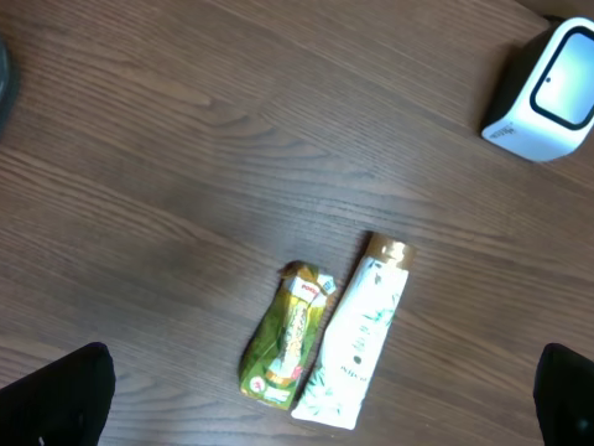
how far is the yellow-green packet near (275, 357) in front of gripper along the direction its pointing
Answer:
Roughly 0.21 metres ahead of the tips.
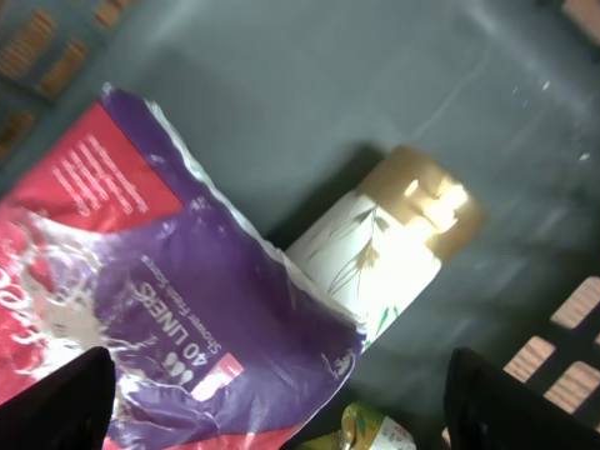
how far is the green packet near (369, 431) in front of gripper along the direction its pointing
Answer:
Roughly 0.05 metres ahead of the tips.
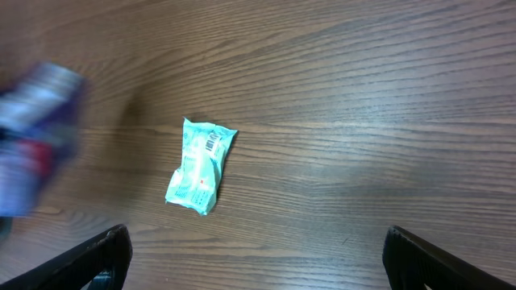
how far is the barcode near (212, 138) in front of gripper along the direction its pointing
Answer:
Roughly 0.25 metres ahead of the tips.
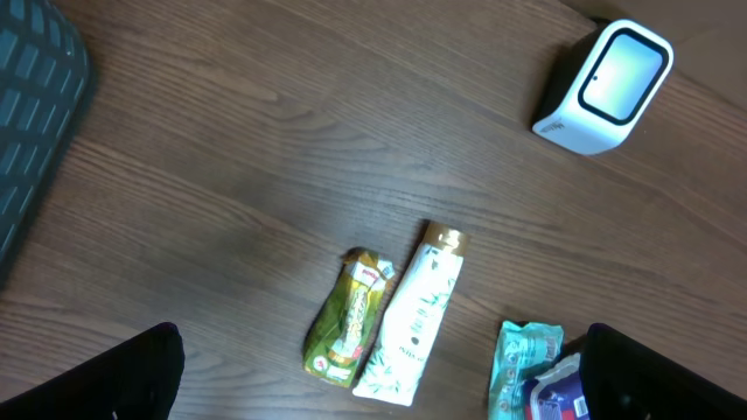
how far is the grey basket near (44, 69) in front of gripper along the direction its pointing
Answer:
Roughly 0.24 metres ahead of the tips.
